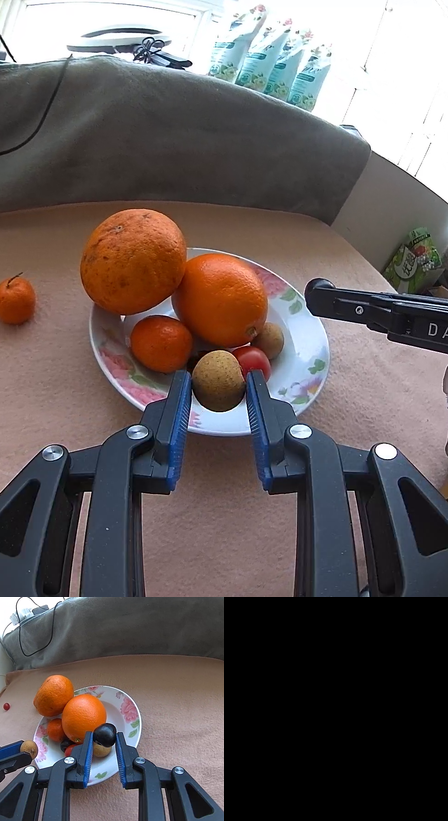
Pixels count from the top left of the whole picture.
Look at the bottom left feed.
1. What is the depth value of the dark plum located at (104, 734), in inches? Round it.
I'd estimate 4 inches.
